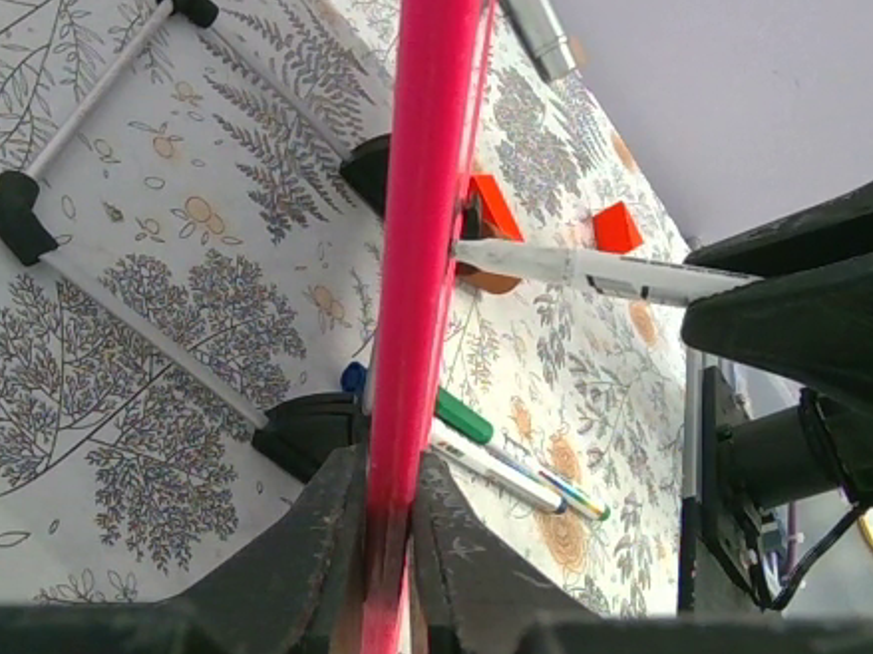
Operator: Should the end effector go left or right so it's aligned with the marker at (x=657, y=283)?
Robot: Measured against the claw, the marker at (x=657, y=283) lies right.
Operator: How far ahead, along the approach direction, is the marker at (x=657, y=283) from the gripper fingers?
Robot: The along-axis distance from the fingertips to the marker at (x=657, y=283) works out to 60 millimetres.
